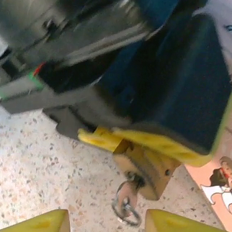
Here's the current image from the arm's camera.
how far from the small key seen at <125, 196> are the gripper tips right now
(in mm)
29 mm.
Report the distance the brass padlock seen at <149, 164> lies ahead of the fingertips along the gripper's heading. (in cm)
3.0 cm.
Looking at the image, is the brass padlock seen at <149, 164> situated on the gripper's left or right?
Right.
